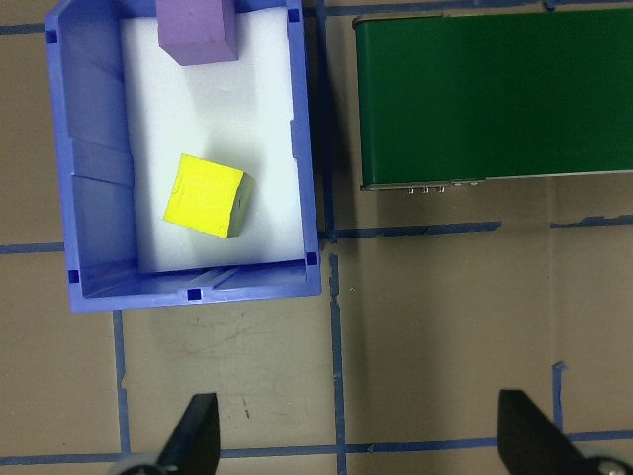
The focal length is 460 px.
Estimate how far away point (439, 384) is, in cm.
50.2
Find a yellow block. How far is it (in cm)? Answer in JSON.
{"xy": [210, 198], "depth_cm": 40.7}
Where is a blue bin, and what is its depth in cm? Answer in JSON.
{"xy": [106, 281], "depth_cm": 40.7}
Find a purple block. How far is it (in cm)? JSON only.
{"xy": [196, 29], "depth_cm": 40.3}
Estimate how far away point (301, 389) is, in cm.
50.6
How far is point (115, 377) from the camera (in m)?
0.510
